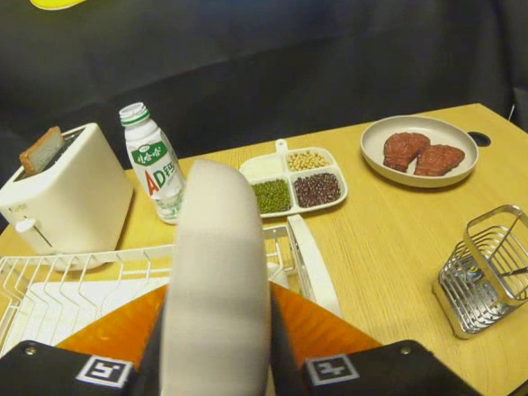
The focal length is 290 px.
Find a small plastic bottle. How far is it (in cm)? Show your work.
Pixel: (146, 140)
Opposite edges: (134, 171), (175, 154)
Span in the image = sqrt((175 - 134)^2 + (171 - 154)^2) = 44 px
Real span: about 5.7 cm
Distance from the camera = focal length * real span / span in the image = 290 * 5.7 / 44 = 37.6 cm
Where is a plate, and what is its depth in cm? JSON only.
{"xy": [445, 134], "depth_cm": 39.6}
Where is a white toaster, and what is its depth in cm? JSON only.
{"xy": [66, 203], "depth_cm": 31.1}
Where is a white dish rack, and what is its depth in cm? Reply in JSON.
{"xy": [54, 296], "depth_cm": 30.9}
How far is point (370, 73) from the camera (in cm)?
60.7
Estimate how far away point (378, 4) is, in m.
0.518
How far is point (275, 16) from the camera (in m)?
0.545
